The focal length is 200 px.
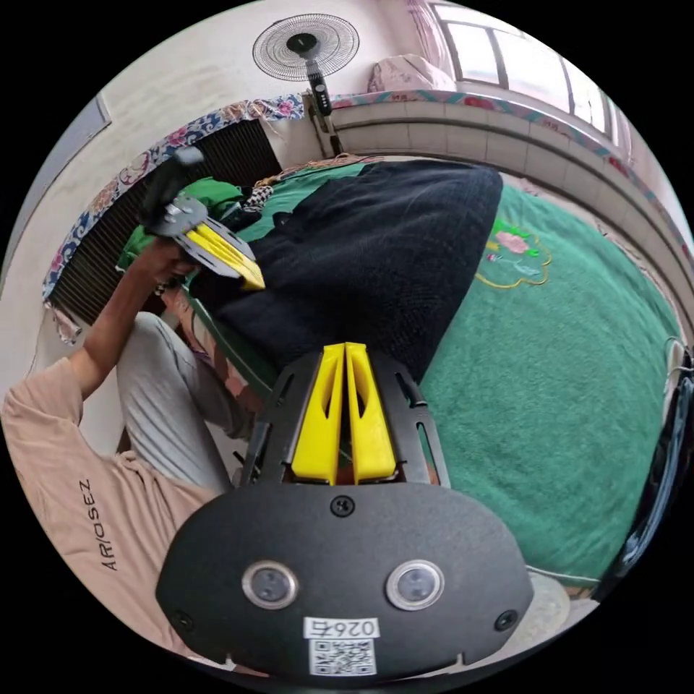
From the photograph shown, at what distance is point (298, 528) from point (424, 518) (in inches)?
1.30

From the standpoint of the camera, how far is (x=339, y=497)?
0.048 m

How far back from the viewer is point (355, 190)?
407 millimetres

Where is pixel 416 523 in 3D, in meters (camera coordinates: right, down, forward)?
(0.017, 0.044, 0.040)

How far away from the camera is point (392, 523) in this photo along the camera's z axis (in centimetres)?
4.1

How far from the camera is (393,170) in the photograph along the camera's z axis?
42.8cm

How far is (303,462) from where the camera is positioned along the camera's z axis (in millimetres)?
62

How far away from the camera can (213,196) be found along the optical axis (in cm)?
47.0

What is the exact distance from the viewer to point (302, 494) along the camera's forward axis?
1.87 inches

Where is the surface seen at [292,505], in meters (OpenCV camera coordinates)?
(-0.015, 0.042, 0.045)

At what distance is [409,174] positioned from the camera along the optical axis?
15.92 inches

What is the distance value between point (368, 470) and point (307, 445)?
2.3cm

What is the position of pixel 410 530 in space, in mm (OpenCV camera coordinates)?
(16, 46, 38)

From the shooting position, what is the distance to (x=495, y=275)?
0.957ft

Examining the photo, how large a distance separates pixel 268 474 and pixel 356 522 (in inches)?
1.30
